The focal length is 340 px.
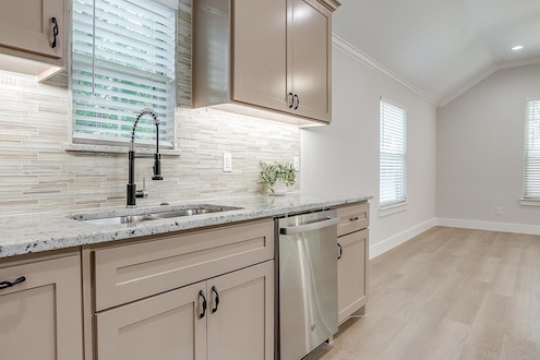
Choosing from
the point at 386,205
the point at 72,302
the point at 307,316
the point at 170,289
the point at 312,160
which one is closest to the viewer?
the point at 72,302

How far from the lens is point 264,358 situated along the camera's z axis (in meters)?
1.65

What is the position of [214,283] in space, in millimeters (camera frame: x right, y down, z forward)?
(-230, 420, 1369)

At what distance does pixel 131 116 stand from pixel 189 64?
20.1 inches

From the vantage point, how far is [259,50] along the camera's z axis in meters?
2.06

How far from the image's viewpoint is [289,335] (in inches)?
70.4

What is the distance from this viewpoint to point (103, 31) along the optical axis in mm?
1668

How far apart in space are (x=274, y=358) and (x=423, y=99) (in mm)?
5790

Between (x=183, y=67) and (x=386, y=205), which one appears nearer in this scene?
(x=183, y=67)

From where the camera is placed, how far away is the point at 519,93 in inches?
246

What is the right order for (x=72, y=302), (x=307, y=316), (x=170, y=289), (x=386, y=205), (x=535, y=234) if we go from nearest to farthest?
(x=72, y=302), (x=170, y=289), (x=307, y=316), (x=386, y=205), (x=535, y=234)

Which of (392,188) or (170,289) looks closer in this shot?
(170,289)

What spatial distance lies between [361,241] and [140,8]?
2.11m

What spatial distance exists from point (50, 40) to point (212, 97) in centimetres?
92

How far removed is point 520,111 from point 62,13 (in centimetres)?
715

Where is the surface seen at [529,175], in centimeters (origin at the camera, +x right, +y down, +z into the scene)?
(441, -8, 621)

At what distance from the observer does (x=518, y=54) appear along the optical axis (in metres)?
5.80

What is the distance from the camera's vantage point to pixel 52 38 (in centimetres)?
118

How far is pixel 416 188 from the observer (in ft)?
19.8

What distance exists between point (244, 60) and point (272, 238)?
103cm

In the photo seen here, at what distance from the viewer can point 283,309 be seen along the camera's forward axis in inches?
68.6

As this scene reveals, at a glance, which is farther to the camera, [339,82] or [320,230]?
[339,82]

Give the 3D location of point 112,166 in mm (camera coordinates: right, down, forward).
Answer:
(-804, -69, 1680)
